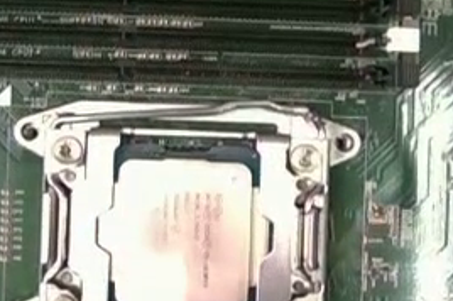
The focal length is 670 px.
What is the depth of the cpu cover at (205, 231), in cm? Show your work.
Physical size ≈ 8.2 cm
Edges: (42, 226), (325, 236)
Size in the image = √((325 − 42)² + (236 − 226)²) = 283 px
Distance = focal length × physical size ÷ size in the image = 670 × 8.2 ÷ 283 = 19.4 cm
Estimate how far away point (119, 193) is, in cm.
19.3
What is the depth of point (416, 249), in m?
0.202
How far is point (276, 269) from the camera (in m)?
0.193
